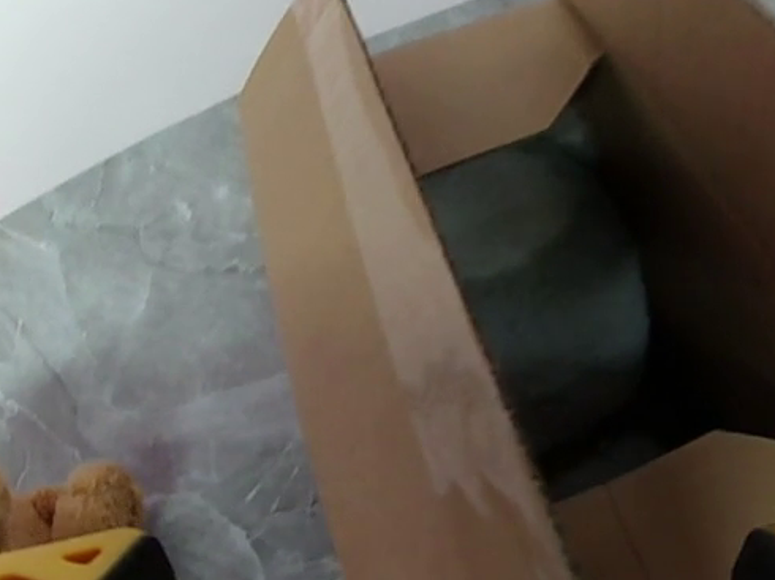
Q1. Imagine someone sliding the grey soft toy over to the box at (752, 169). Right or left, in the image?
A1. right

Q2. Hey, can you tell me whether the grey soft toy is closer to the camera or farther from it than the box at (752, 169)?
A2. farther

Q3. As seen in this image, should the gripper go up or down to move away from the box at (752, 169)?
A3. down

